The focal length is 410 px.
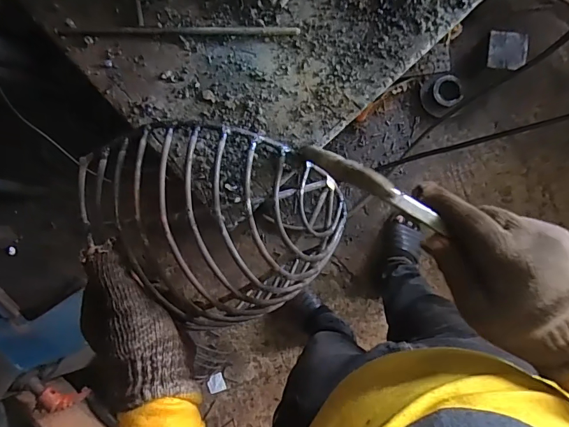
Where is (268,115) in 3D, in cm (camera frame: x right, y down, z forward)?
(-1.3, -7.9, 33.4)

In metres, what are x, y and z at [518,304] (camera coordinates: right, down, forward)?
(0.148, 0.058, 0.273)

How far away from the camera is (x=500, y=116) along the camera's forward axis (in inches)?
49.28

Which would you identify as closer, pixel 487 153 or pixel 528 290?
pixel 528 290

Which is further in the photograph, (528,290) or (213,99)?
(213,99)

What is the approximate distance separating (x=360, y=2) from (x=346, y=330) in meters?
0.904

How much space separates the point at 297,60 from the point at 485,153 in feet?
3.529

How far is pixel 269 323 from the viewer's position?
4.021 feet

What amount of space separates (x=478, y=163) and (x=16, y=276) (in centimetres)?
148.5

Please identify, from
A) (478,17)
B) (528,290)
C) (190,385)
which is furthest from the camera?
(478,17)

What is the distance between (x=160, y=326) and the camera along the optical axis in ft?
1.058

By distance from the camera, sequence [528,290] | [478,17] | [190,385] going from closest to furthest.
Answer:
[528,290] < [190,385] < [478,17]

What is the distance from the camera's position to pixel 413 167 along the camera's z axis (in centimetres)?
123.6

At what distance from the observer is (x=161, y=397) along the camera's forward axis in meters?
0.305

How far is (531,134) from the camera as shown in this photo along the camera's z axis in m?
1.227

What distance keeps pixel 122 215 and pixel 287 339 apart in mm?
987

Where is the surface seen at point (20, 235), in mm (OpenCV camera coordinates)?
(-886, 74, 1328)

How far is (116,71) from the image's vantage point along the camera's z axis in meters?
0.337

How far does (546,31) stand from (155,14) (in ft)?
4.320

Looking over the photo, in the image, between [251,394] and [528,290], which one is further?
[251,394]

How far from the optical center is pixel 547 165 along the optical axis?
124.1cm

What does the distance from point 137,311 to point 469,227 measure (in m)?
0.247

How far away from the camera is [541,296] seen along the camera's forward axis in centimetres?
26.7
